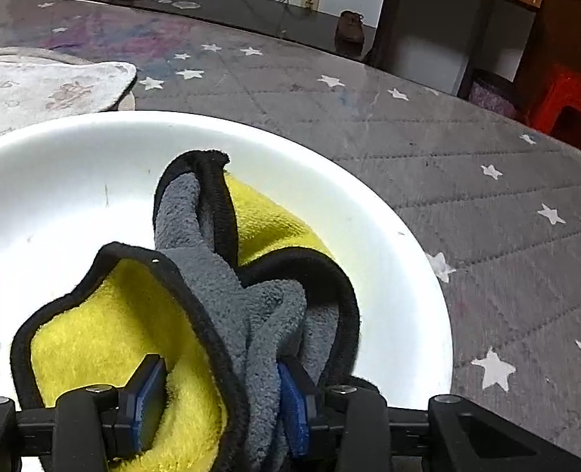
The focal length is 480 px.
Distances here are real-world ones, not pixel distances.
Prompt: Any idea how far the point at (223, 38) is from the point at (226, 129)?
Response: 28.6 centimetres

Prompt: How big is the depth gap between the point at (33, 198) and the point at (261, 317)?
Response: 7.1 centimetres

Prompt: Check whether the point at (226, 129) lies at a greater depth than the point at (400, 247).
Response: yes

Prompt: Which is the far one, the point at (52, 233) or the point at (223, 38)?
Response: the point at (223, 38)

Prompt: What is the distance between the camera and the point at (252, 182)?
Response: 23.2 centimetres

